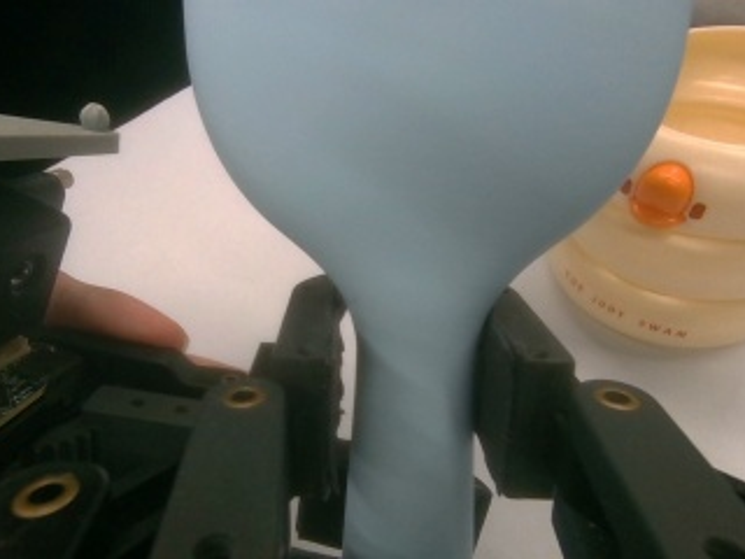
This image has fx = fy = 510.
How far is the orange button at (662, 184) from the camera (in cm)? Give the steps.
True size: about 2.1 cm
Endpoints: (662, 161), (662, 227)
Apparent size = 227 - 161 = 66 px
Depth = focal length * true size / apparent size = 510 * 2.1 / 66 = 16.2 cm
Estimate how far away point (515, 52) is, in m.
0.067
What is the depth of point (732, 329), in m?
0.197
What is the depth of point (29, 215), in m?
0.106
